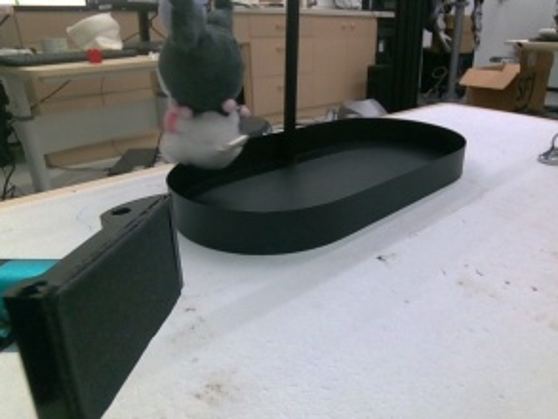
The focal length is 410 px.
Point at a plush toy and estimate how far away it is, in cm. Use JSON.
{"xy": [204, 139], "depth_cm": 30.3}
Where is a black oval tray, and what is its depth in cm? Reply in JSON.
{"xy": [317, 179], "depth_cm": 38.1}
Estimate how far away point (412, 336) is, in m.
0.20
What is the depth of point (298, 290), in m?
0.23
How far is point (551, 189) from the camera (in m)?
0.37
